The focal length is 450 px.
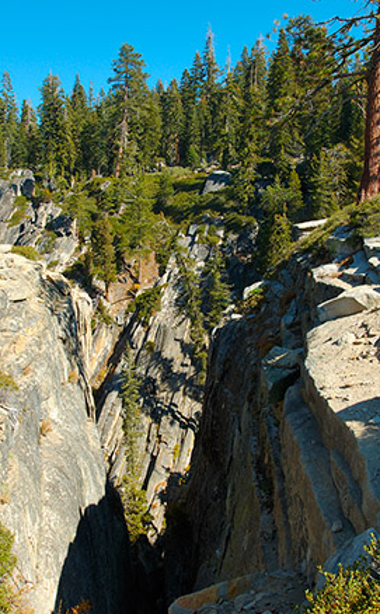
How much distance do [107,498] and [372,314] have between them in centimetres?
2242

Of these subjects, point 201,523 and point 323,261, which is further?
point 201,523

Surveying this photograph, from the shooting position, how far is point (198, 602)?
996 centimetres

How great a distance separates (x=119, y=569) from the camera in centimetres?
2614

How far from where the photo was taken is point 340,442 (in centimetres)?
793

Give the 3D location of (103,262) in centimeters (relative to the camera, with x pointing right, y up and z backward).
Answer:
(-1162, 582, -6042)

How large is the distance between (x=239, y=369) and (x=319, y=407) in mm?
12210

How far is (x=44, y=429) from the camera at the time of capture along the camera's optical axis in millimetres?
20561

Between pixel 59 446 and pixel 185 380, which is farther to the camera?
pixel 185 380

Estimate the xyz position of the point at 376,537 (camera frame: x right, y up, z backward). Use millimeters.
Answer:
(2383, -2945, -5491)

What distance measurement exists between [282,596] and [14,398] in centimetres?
1380

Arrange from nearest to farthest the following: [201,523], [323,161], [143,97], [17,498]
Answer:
[17,498], [201,523], [323,161], [143,97]

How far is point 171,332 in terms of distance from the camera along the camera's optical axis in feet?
170

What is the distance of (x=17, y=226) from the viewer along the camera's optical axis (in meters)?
76.1

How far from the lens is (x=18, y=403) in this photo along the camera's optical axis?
18129 mm

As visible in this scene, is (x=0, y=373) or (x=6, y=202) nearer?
(x=0, y=373)

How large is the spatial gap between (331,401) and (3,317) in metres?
17.3

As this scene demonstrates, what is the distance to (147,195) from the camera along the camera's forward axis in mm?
77247

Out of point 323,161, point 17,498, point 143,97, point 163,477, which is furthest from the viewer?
point 143,97

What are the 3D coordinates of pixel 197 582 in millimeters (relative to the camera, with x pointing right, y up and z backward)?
(339, -13364, -20744)

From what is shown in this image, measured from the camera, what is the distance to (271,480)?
41.8ft

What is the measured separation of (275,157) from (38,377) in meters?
50.4

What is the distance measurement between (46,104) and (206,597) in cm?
8650
